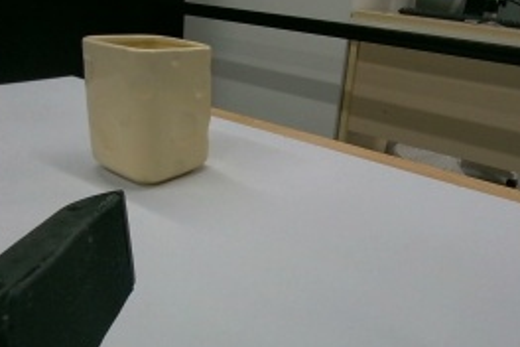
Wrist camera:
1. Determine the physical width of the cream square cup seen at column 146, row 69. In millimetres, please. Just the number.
97
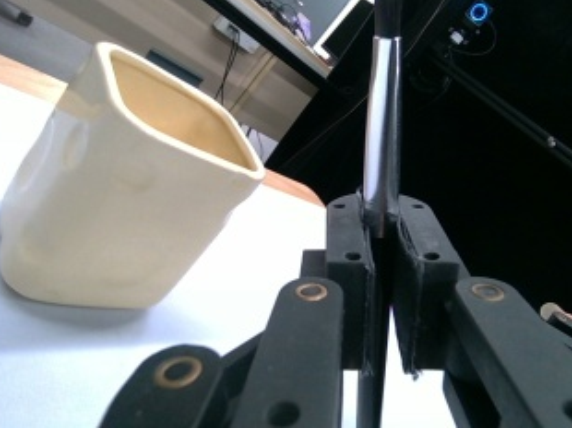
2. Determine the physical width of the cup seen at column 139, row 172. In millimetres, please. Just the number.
95
